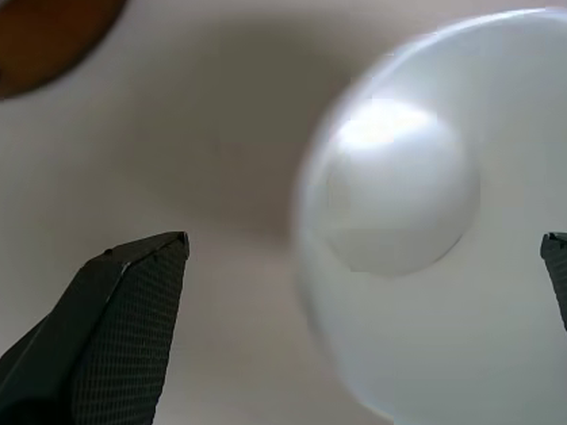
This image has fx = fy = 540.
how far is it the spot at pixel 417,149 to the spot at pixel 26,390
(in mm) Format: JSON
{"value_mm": 133}

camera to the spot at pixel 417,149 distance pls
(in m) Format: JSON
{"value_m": 0.164}

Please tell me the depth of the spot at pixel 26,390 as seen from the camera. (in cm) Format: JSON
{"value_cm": 5.9}

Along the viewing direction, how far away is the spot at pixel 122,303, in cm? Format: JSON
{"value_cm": 7.2}

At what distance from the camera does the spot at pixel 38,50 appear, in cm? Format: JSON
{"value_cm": 18.1}

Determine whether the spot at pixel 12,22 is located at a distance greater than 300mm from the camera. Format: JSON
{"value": false}

